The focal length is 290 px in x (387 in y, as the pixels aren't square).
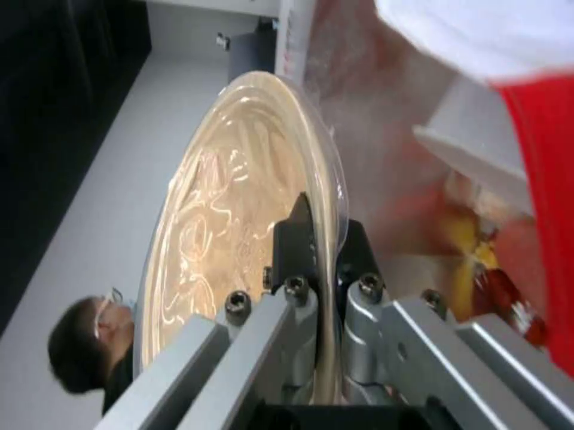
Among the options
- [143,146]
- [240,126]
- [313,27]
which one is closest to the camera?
[240,126]

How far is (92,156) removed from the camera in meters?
3.436

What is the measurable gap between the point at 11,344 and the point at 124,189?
149.1 cm

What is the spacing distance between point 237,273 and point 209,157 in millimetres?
63

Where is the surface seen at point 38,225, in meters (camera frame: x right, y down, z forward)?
(-2.581, 0.067, 2.974)

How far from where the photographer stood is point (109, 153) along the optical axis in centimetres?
344.3

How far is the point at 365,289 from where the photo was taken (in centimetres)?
9.7

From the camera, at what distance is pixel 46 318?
259.0 cm

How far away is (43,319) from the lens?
258.3 centimetres

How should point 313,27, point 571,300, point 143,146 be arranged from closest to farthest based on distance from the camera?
point 571,300
point 313,27
point 143,146

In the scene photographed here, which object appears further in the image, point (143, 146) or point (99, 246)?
point (143, 146)

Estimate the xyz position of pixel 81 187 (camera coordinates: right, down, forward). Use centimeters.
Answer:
(-238.5, -25.4, 333.5)

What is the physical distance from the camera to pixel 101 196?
3.347 m

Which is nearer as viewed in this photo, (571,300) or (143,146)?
(571,300)

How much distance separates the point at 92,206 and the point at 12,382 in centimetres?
146.5

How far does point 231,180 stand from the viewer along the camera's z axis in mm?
189

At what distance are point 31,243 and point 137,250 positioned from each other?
1.025 meters

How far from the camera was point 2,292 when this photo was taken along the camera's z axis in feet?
8.410

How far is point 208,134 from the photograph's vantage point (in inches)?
7.78

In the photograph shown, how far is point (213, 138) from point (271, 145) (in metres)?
0.051

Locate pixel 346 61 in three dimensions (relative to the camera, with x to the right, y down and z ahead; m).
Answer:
(0.068, -0.134, 0.331)

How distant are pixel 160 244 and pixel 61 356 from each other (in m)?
0.896

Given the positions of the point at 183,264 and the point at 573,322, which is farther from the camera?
the point at 183,264
